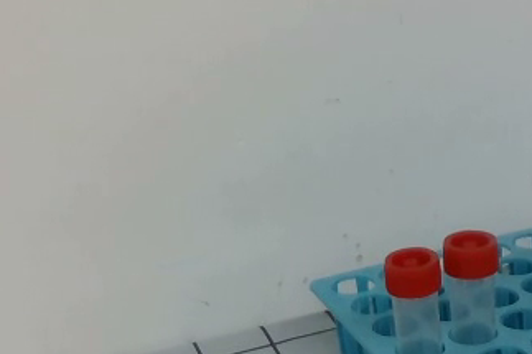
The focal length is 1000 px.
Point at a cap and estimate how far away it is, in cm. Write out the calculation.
Pixel: (414, 267)
Edges: (386, 272), (440, 272)
Apparent size = 440 − 386 = 54 px
Actual size ≈ 2.8 cm
Depth = focal length × actual size / apparent size = 1000 × 2.8 / 54 = 51.9 cm
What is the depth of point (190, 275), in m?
0.675
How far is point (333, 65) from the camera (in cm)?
65.4
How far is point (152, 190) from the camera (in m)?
0.643
